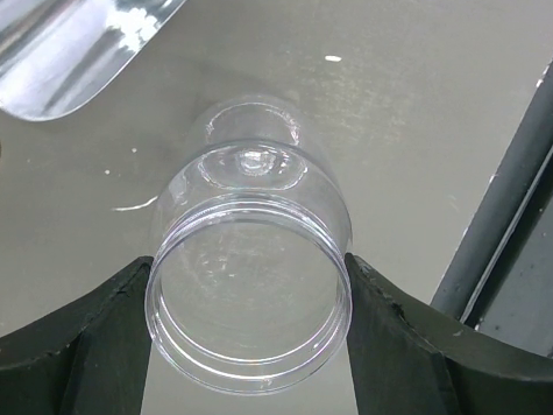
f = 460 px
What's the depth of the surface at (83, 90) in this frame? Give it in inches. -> 7.4 in.
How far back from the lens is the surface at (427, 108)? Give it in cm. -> 26.7 cm.
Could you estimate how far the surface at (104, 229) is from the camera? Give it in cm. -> 27.5 cm.
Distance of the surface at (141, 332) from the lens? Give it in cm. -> 12.5 cm.
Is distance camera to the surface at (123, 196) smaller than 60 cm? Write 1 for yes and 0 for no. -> 1
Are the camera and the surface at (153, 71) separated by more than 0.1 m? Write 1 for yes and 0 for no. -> 1
